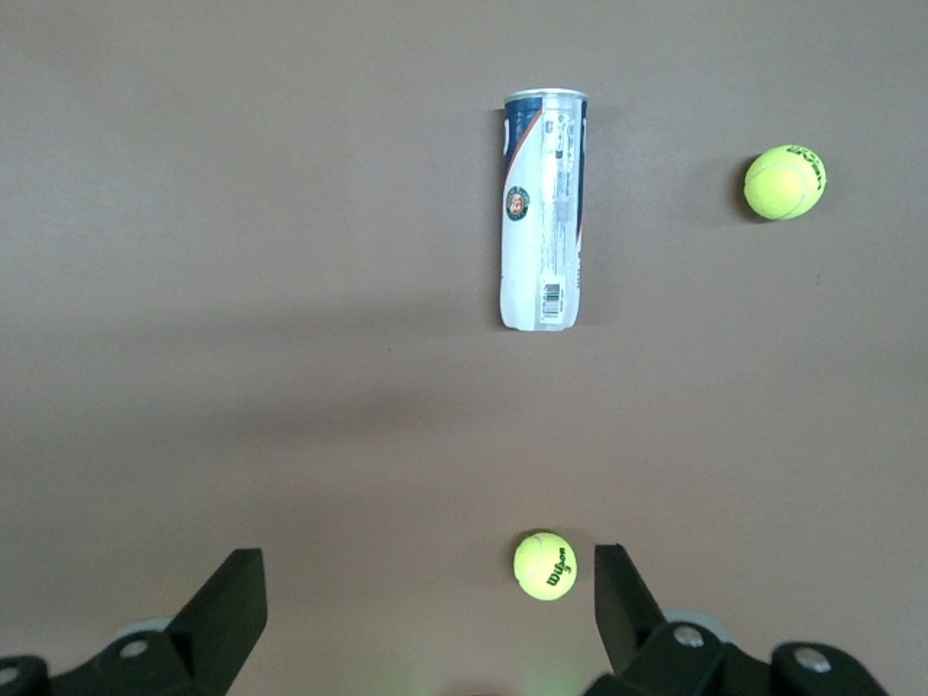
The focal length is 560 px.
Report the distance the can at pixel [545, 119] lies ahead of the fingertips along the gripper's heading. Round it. 34 cm
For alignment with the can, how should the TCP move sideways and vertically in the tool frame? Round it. Right 8 cm / up 22 cm
